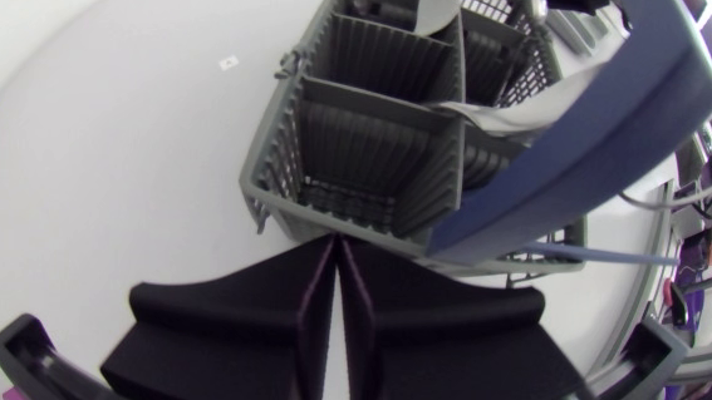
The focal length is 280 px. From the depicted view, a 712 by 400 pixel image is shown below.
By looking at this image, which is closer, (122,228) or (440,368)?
(440,368)

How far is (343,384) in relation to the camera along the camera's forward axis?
6.85 inches

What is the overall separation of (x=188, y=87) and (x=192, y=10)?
5.66 inches

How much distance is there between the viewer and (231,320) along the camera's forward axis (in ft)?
0.123

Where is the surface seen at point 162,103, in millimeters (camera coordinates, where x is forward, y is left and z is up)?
(218, 187, 90)

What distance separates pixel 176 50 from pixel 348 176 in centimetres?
24.7

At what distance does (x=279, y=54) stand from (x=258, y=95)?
0.056 m

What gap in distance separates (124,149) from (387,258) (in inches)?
10.34

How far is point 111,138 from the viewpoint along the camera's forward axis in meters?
0.200

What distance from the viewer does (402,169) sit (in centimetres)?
17.4

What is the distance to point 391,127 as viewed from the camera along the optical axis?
15.1 centimetres

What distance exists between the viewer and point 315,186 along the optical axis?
21.0 centimetres

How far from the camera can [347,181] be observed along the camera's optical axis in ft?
0.665

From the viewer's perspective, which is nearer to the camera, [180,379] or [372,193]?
[180,379]

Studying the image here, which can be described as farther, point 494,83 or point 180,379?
point 494,83

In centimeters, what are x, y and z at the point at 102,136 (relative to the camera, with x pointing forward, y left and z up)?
(19.9, 25.8, 5.8)

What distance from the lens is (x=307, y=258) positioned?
76 mm
